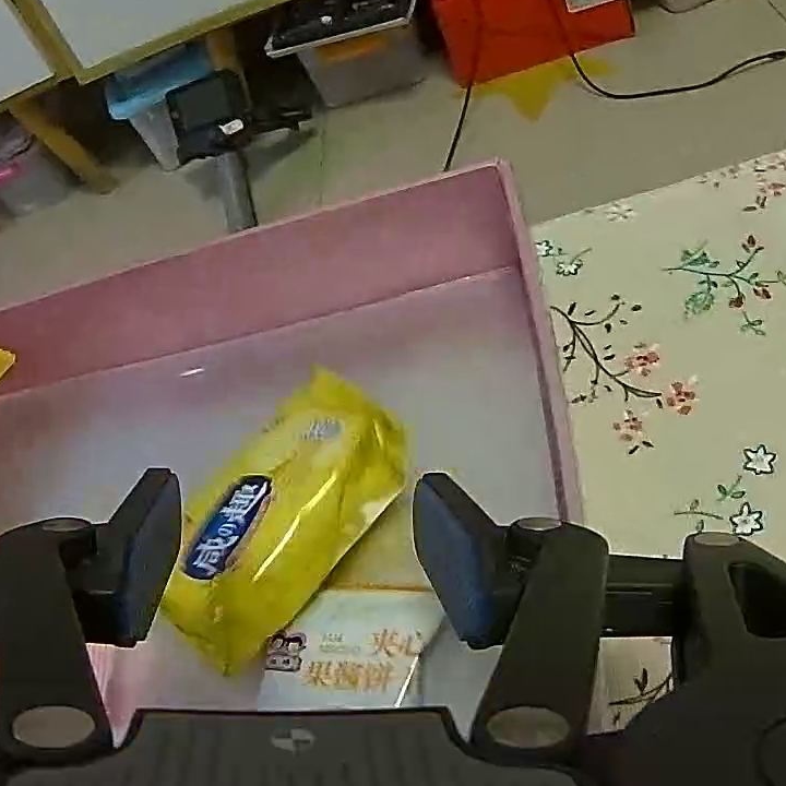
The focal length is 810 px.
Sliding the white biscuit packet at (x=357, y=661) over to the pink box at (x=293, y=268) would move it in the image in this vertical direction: up.
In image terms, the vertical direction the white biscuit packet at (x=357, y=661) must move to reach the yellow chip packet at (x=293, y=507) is up.
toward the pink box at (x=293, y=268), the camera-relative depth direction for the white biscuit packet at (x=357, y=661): farther
